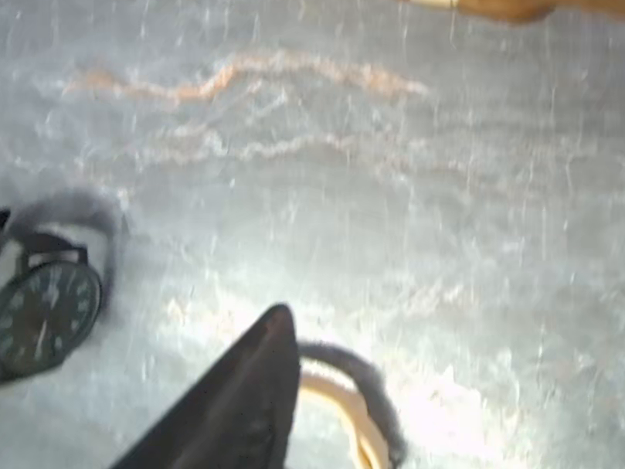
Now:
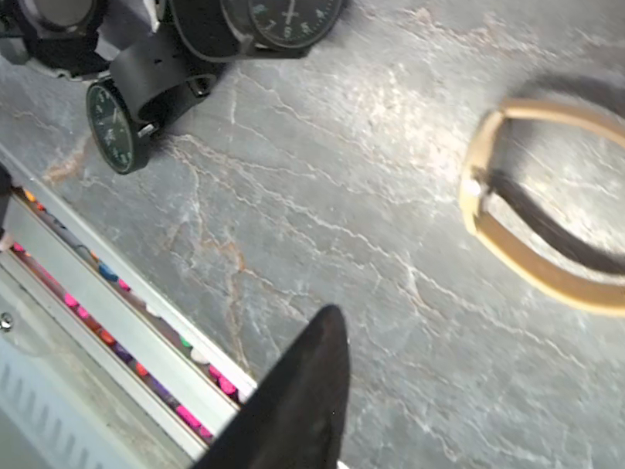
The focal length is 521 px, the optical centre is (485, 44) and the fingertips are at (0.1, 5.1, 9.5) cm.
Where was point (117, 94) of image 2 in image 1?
out of view
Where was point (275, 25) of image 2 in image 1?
[24, 352]
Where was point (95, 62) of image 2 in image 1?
out of view
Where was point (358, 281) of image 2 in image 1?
out of view
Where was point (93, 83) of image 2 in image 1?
out of view
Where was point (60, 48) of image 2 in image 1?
out of view
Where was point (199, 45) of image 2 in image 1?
out of view
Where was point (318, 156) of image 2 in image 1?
[72, 459]
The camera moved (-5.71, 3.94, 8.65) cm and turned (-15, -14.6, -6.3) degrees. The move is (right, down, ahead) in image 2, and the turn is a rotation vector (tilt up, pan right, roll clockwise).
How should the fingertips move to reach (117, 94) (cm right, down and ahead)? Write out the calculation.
Same point in image 1: out of view, so can't triangulate
Depth by eye ≈ 21.7 cm
Right of the camera = (x − centre x) × depth / focal length = (117 − 485) × 21.7 / 521 = -15.3 cm
Down from the camera = (y − centre y) × depth / focal length = (94 − 44) × 21.7 / 521 = 2.1 cm
Offset = (right, down, depth) − fingertips = (-15.3, 2.1, 21.7) − (0.1, 5.1, 9.5) = (-15.4, -3.0, 12.2) cm
Between the fingers? no
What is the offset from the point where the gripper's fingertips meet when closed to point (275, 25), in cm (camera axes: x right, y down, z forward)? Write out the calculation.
Same point in image 1: (24, 352)
Lens distortion: small, but non-square pixels can throw off triangulation
Depth by eye ≈ 17.6 cm
Right of the camera = (x − centre x) × depth / focal length = (275 − 485) × 17.6 / 521 = -7.1 cm
Down from the camera = (y − centre y) × depth / focal length = (25 − 44) × 17.6 / 521 = -0.6 cm
Offset = (right, down, depth) − fingertips = (-7.1, -0.6, 17.6) − (0.1, 5.1, 9.5) = (-7.2, -5.7, 8.1) cm
Between the fingers? no
